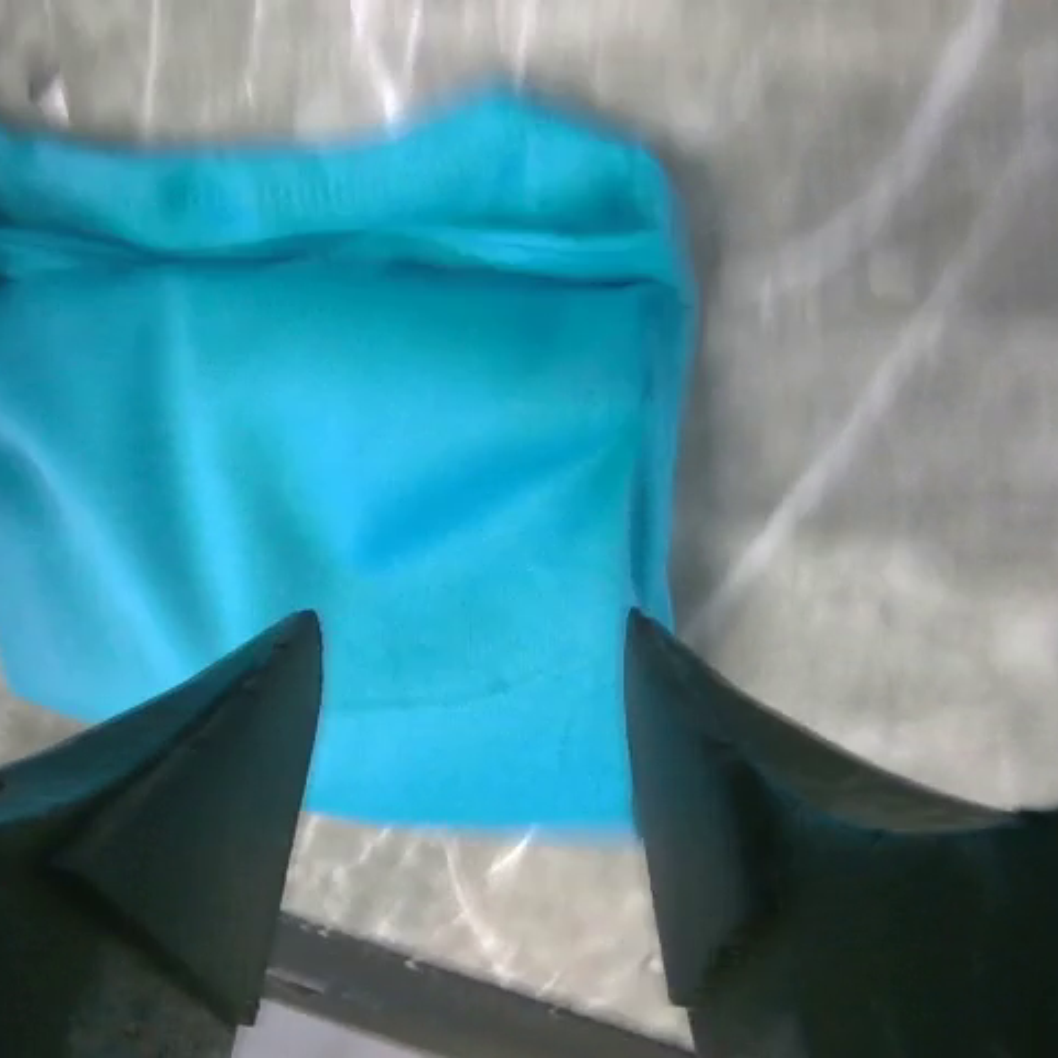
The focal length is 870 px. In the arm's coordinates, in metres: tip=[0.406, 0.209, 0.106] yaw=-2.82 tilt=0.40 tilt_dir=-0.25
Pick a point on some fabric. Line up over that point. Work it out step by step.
Fabric: at (358, 384)
Where the gripper would land: (572, 445)
Gap right in the image ≈ -0.053 m
Gap up in the image ≈ 0.006 m
Image right, in the arm's axes = (cos(yaw), sin(yaw)) = (cos(-2.82), sin(-2.82)) = (-0.949, -0.316)
Image up, in the arm's axes = (-sin(yaw), cos(yaw)) = (0.316, -0.949)
Move = gap right × image right + gap up × image up = -0.053 × (-0.949, -0.316) + 0.006 × (0.316, -0.949) = (0.052, 0.011) m
New position = tip + move = (0.406, 0.209) + (0.052, 0.011) = (0.458, 0.220) m
Distance to move = √(0.052² + 0.011²) = 0.053 m
Lined up to begin with (within 0.02 m)? 0.053 ≥ 0.02, so no
